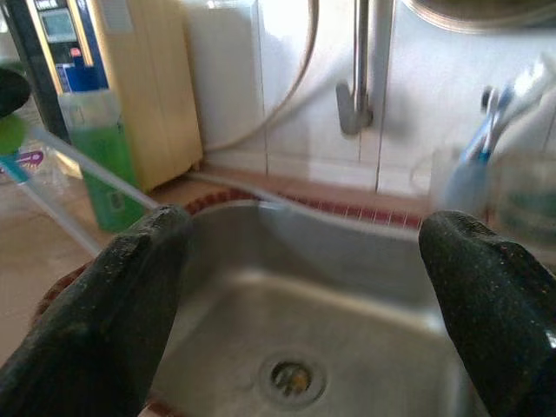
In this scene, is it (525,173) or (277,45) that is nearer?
(525,173)

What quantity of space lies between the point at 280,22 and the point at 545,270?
1.632 feet

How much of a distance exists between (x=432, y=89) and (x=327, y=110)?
14.0 centimetres

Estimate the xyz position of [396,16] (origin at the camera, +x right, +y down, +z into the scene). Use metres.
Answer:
(0.141, -0.223, 0.414)

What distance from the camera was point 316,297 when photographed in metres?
0.520

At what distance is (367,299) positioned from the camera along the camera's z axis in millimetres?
490

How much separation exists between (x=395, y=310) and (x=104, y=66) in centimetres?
48.8

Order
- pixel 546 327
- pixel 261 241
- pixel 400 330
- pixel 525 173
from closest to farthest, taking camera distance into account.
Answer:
1. pixel 546 327
2. pixel 525 173
3. pixel 400 330
4. pixel 261 241

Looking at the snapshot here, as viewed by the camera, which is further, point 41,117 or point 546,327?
point 41,117

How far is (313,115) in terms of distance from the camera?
51.4 cm

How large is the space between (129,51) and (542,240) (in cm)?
51.0

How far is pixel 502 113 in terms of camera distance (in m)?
0.338

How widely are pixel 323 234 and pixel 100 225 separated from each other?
0.290 m

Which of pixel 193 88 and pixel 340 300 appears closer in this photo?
pixel 340 300

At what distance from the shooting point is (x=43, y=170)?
56.2 centimetres

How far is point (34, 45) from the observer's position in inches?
19.48

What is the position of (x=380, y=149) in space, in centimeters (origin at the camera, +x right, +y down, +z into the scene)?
(14.3, -7.6, 48.8)

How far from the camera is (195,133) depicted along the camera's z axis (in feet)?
1.908

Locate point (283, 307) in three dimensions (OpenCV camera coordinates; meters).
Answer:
(0.008, 0.154, 0.518)

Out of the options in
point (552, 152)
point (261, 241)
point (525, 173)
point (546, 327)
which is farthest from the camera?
point (261, 241)

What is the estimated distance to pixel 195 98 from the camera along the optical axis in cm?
60.1

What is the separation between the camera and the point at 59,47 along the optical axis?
45.1cm

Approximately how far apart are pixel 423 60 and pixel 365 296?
0.316 m
